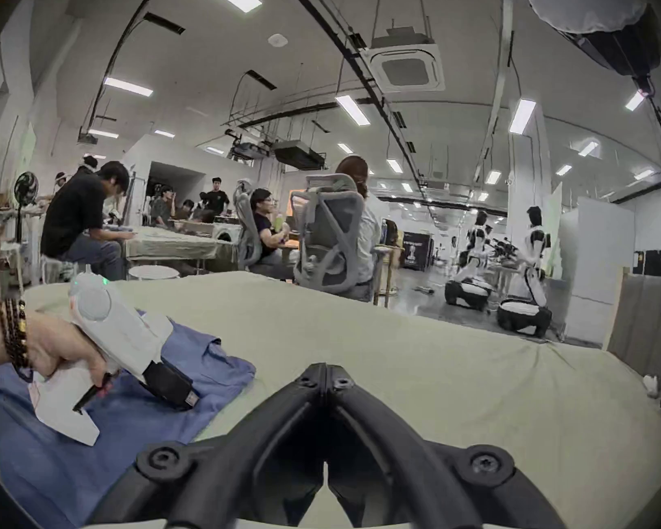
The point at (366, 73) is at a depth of 332 centimetres.
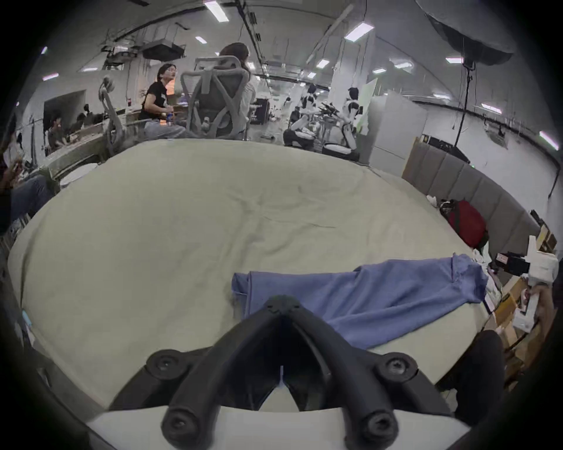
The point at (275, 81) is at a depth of 526 centimetres.
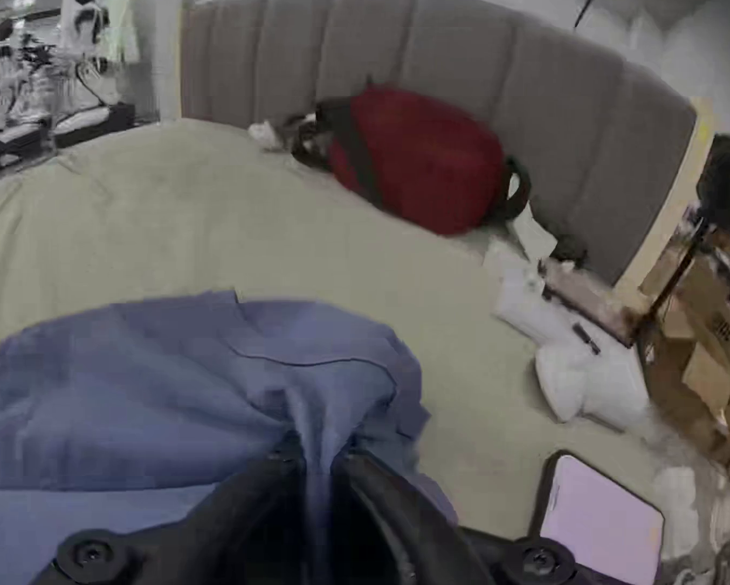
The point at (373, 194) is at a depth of 40 centimetres.
